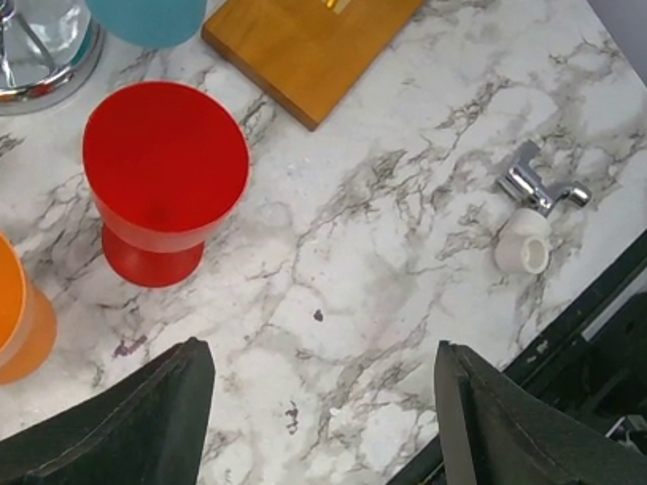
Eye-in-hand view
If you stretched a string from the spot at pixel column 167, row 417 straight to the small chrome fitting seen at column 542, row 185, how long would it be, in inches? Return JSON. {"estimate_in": 20.2}
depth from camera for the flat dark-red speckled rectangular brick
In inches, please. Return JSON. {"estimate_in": null}
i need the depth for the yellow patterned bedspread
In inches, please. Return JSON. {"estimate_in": null}
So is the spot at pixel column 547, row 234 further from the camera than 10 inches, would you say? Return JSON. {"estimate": true}
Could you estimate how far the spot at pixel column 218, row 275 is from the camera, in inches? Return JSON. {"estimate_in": 19.2}
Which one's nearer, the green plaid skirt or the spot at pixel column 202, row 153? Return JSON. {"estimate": null}
